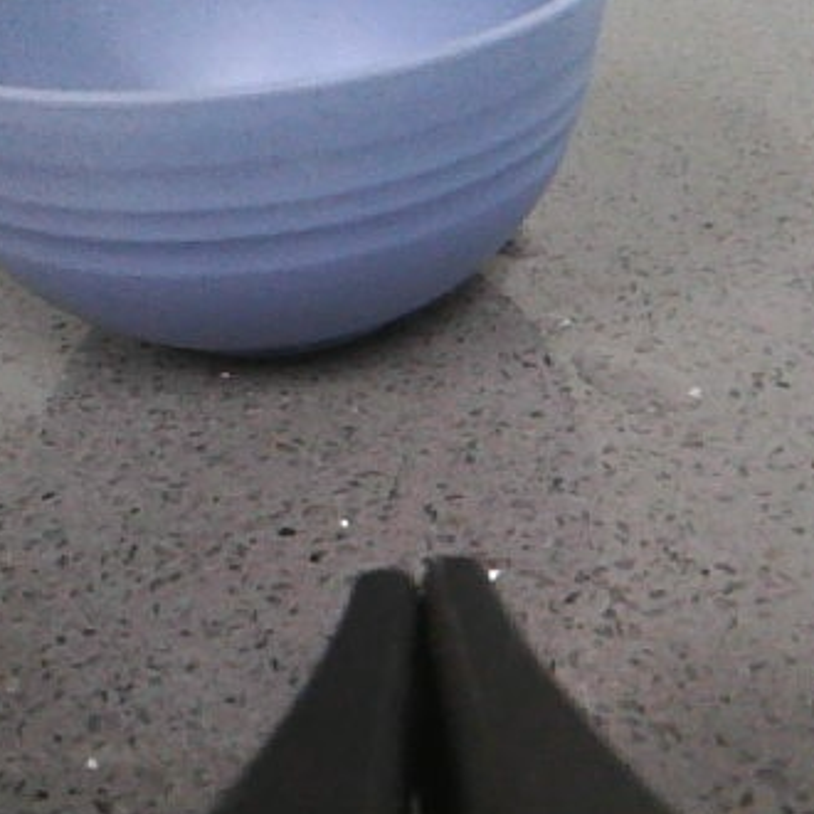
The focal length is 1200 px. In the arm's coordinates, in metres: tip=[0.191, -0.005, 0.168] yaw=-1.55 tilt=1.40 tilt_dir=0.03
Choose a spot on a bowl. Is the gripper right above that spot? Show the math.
Bowl: pixel (233, 107)
Spot straight below the gripper: below the image
Gap right in the image ~ -0.026 m
Gap up in the image ~ 0.089 m
Image right, in the arm's axes = (cos(yaw), sin(yaw)) = (cos(-1.55), sin(-1.55)) = (0.021, -1.000)
Image up, in the arm's axes = (-sin(yaw), cos(yaw)) = (1.000, 0.021)
Move = gap right * image right + gap up * image up = -0.026 * (0.021, -1.000) + 0.089 * (1.000, 0.021) = (0.088, 0.028) m
Goal = tip + move = (0.191, -0.005) + (0.088, 0.028) = (0.279, 0.023) m
Distance to move = sqrt(0.088**2 + 0.028**2) = 0.092 m
Lined up (within 0.02 m)? 0.092 >= 0.02, so no
